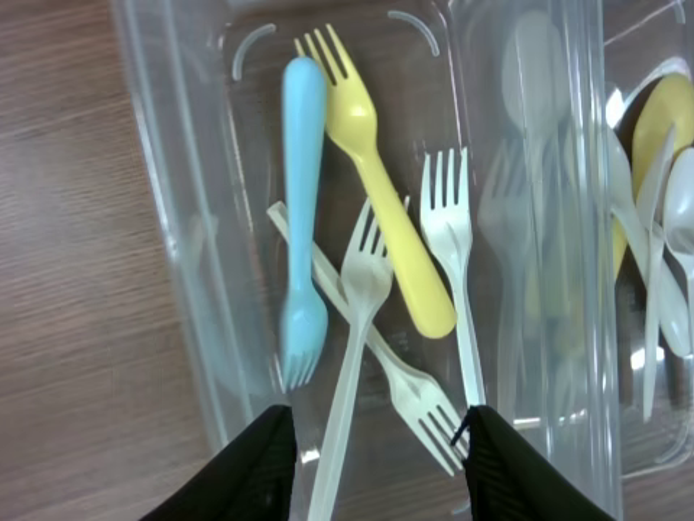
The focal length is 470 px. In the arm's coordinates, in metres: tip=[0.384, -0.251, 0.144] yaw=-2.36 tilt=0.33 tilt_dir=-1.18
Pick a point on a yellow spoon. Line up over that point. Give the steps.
Yellow spoon: at (671, 106)
Where the gripper would land: (344, 283)
Offset right in the image ~ 0.165 m
Offset up in the image ~ 0.093 m
Image right, in the arm's axes = (cos(yaw), sin(yaw)) = (cos(-2.36), sin(-2.36)) = (-0.710, -0.704)
Image up, in the arm's axes = (-sin(yaw), cos(yaw)) = (0.704, -0.710)
Move = offset right * image right + offset up * image up = 0.165 * (-0.710, -0.704) + 0.093 * (0.704, -0.710) = (-0.052, -0.182) m
New position = tip + move = (0.384, -0.251) + (-0.052, -0.182) = (0.332, -0.433) m
Distance to move = sqrt((-0.052)**2 + (-0.182)**2) = 0.189 m
Lined up before moving (within 0.02 m)? 0.189 >= 0.02, so no
